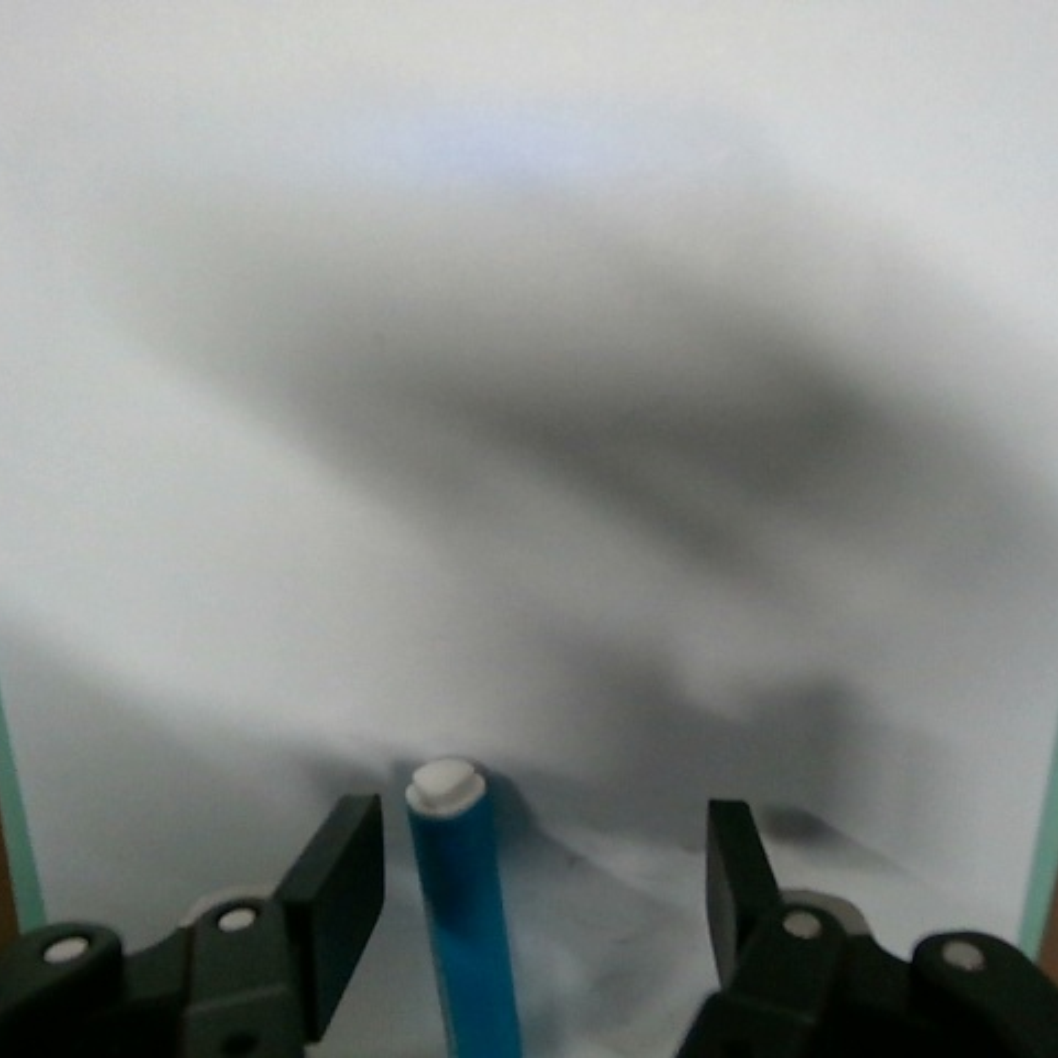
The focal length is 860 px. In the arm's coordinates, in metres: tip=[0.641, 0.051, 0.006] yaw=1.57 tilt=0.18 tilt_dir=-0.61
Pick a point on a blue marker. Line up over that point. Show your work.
Blue marker: pixel (466, 926)
Where the gripper would land: (554, 818)
Offset right in the picture ~ -0.016 m
Offset up in the picture ~ -0.016 m
Picture right, in the arm's axes = (cos(yaw), sin(yaw)) = (cos(1.57), sin(1.57)) = (0.001, 1.000)
Picture up, in the arm's axes = (-sin(yaw), cos(yaw)) = (-1.000, 0.001)
Move = offset right * picture right + offset up * picture up = -0.016 * (0.001, 1.000) + (-0.016) * (-1.000, 0.001) = (0.016, -0.016) m
New position = tip + move = (0.641, 0.051) + (0.016, -0.016) = (0.657, 0.035) m
Distance to move = sqrt(0.016**2 + (-0.016)**2) = 0.023 m
Lined up to begin with (within 0.02 m)? 0.023 >= 0.02, so no
